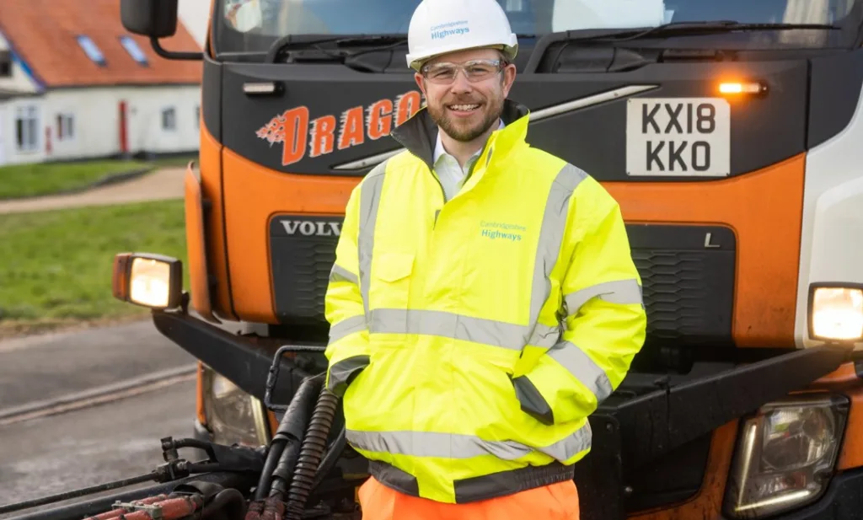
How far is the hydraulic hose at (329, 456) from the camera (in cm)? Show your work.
Edges: (345, 436), (313, 485)
Actual size ~ 17.9 cm
Size in the image = sqrt((345 - 313)**2 + (485 - 436)**2) = 59 px
Focal length ~ 1430 px
Distance from the camera = focal length * actual size / size in the image = 1430 * 17.9 / 59 = 433.8 cm
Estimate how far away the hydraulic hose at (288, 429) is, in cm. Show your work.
Edges: (308, 376), (266, 498)
Actual size ~ 38.1 cm
Size in the image = sqrt((308 - 266)**2 + (498 - 376)**2) = 129 px
Distance from the camera = focal length * actual size / size in the image = 1430 * 38.1 / 129 = 422.3 cm
